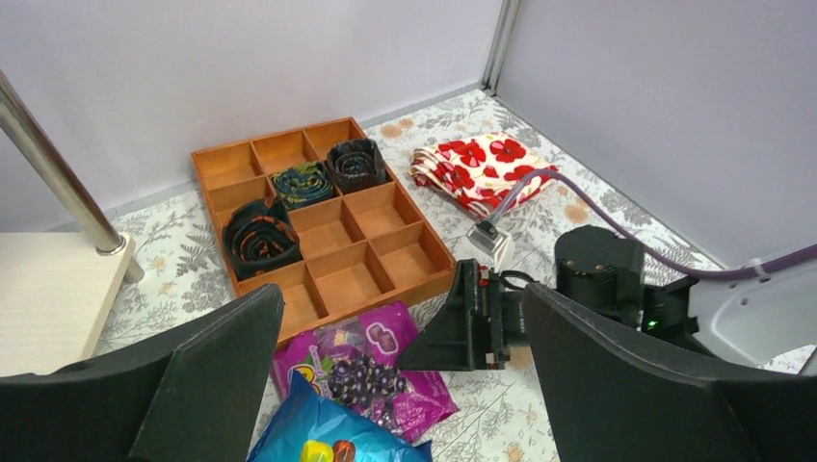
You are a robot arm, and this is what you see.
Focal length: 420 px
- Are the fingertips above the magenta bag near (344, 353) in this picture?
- Yes.
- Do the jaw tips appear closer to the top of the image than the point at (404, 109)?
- No.
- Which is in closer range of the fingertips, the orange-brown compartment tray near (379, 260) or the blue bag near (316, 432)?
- The blue bag — that one's closer.
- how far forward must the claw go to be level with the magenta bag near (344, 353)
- About 9.5 cm, forward only.
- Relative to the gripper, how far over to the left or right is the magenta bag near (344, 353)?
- Estimate: 6.5 cm left.
